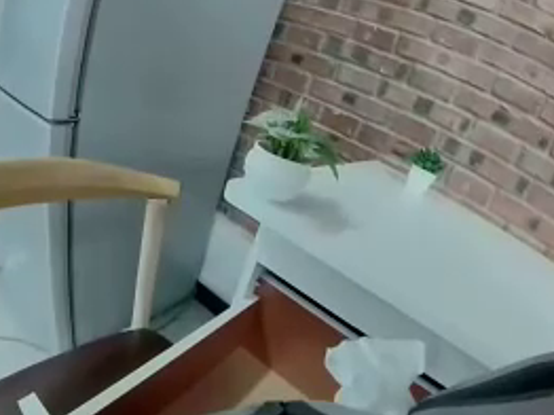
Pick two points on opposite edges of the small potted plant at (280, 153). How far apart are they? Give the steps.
True size ≈ 7.3 cm
Edges: (246, 170), (323, 134)
Apparent size = √((323 − 246)² + (170 − 134)²) = 85 px
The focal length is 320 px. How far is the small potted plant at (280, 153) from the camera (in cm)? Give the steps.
Distance from the camera = focal length × true size / apparent size = 320 × 7.3 / 85 = 27.5 cm
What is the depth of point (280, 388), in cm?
42.3
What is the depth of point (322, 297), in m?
0.340
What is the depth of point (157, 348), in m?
0.486
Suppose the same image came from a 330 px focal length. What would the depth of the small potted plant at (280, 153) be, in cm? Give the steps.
Distance from the camera = focal length × true size / apparent size = 330 × 7.3 / 85 = 28.3 cm
